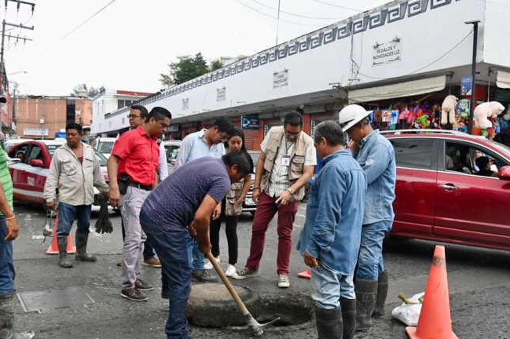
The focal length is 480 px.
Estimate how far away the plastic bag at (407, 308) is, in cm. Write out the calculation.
Opposite edges: (415, 294), (414, 326)
Physical span ≈ 27.8 cm
Span in pixels = √((415 - 414)² + (326 - 294)²) = 32 px
Distance = focal length × physical span / span in pixels = 480 × 27.8 / 32 = 417.0 cm
